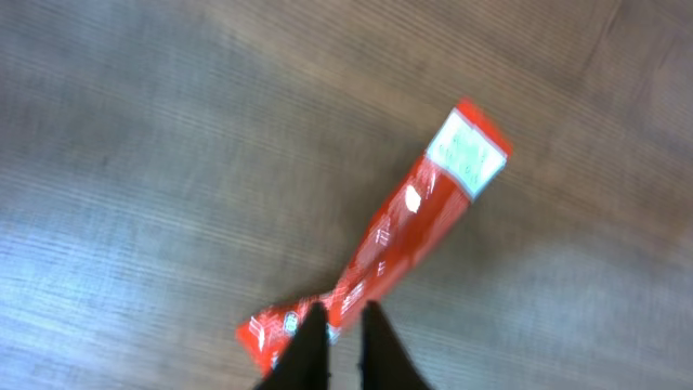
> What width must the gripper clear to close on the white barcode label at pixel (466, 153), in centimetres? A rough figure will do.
3 centimetres
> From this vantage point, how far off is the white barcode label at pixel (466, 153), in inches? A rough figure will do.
6 inches
